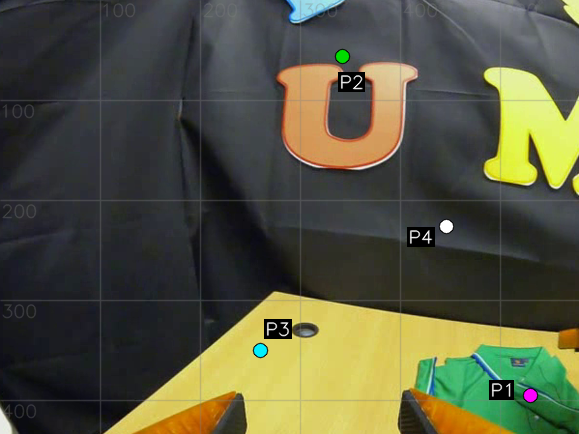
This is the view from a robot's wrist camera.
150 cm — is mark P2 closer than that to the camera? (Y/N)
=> Y
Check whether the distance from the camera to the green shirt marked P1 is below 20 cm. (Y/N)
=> N
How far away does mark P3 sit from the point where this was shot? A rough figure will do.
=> Around 49 cm.
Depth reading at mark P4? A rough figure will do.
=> Estimated at 55 cm.
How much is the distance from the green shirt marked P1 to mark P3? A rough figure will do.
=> Best guess: 47 cm.
